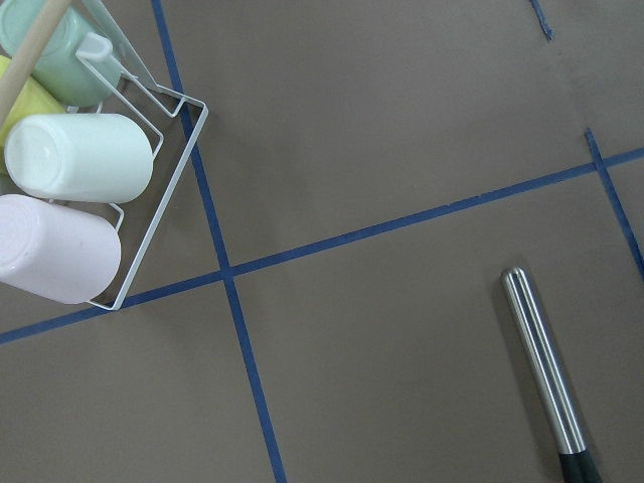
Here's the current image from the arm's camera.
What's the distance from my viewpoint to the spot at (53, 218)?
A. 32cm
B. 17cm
A.

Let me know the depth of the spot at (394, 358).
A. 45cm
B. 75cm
A.

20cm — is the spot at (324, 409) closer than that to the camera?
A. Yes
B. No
B.

